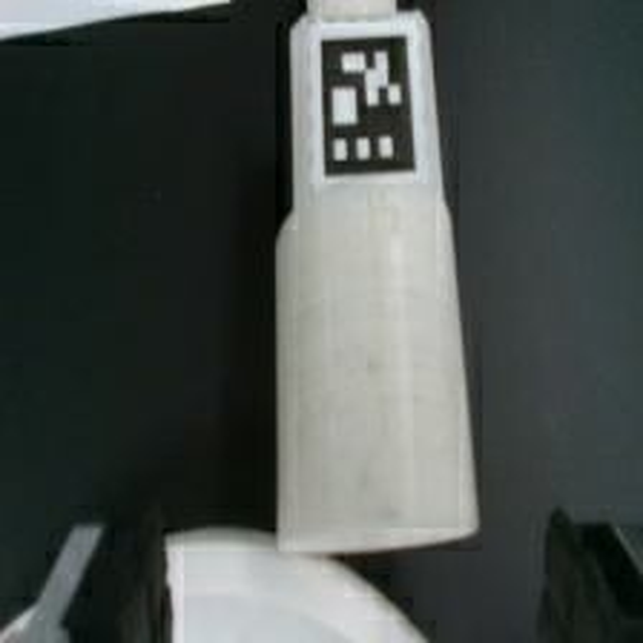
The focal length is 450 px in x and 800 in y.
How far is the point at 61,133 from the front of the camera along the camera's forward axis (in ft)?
0.437

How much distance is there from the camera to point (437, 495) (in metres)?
0.082

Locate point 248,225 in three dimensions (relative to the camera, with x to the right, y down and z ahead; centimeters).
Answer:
(-2.3, -1.5, 13.3)

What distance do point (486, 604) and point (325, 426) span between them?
6.8 centimetres

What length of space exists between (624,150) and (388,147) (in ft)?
0.298

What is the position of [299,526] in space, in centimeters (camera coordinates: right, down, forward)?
(-0.5, 2.2, 8.6)

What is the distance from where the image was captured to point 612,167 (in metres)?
0.140

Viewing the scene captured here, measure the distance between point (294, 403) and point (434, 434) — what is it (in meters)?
0.027

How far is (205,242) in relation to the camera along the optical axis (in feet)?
0.432

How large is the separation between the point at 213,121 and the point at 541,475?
111 millimetres

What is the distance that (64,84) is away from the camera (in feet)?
0.442

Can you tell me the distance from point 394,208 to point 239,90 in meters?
0.067

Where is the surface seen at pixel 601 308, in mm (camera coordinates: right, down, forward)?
(82, -1, 135)

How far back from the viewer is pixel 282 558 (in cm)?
10.7

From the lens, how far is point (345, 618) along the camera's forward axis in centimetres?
10.7

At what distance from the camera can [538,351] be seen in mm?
133

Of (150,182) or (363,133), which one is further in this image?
(150,182)

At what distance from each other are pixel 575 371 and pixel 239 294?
0.098 m

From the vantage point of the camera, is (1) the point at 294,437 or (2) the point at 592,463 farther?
(2) the point at 592,463

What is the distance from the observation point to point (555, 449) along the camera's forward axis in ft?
0.426
